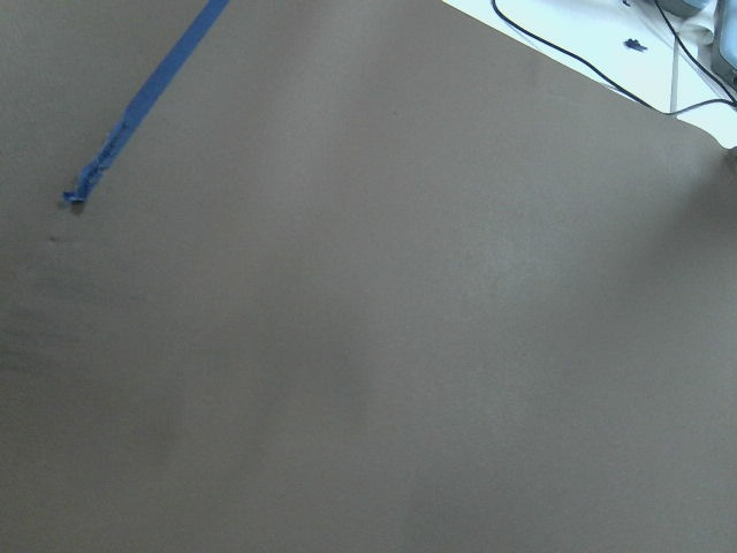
Query: Depth check: which is nearer the camera, the spot at (496, 58) or the spot at (223, 353)?
Result: the spot at (223, 353)
Query: Depth check: which is nearer the camera, the spot at (585, 73) or the spot at (451, 51)?
Result: the spot at (451, 51)
Query: Depth check: which is nearer the camera, the spot at (618, 239) or the spot at (263, 478)?
Result: the spot at (263, 478)
Query: What's the camera's distance to the spot at (157, 214)? (in centimeters)
Result: roughly 25.3 cm
Query: Straight-line distance, the spot at (496, 58) to the spot at (585, 73)? (in centimeters)
Result: roughly 25.4 cm
